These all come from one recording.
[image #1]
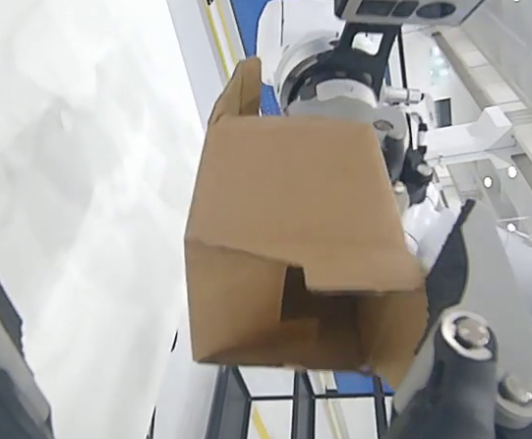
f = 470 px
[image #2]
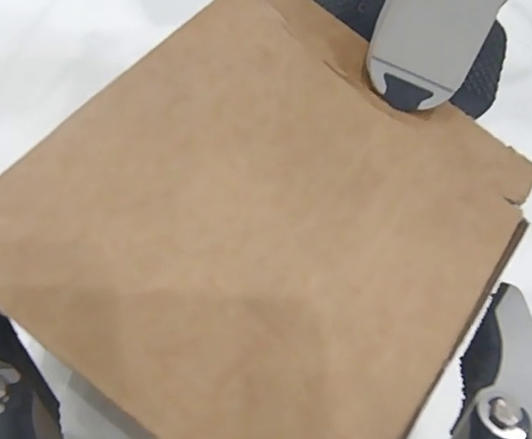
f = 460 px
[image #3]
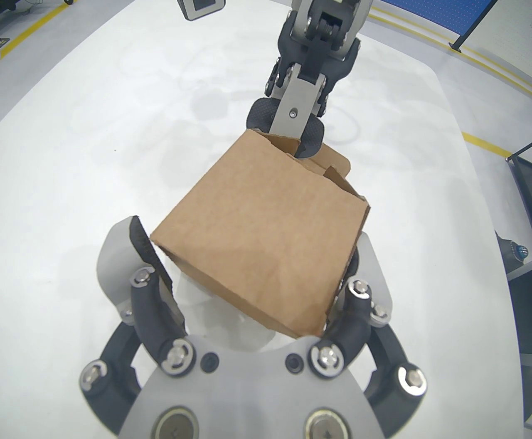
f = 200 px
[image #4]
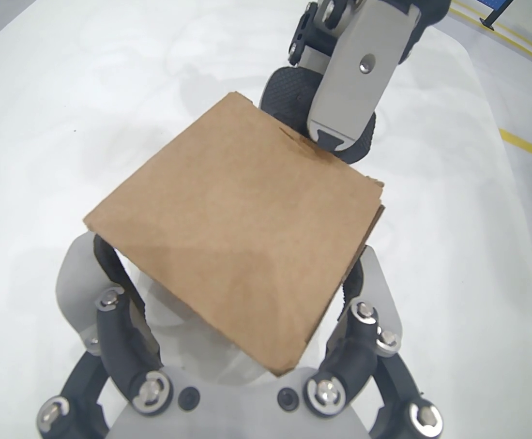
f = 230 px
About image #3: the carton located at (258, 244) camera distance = 3.4 in
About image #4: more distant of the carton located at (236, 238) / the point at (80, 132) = the point at (80, 132)
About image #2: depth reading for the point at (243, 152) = 3.8 in
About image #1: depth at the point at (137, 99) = 20.2 in
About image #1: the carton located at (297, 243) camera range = 6.5 in
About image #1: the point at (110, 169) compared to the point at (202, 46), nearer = the point at (110, 169)
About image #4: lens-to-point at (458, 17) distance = 88.1 in
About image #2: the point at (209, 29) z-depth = 4.2 in
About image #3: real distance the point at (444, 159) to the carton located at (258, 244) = 13.6 in
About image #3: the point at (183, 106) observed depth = 8.6 in
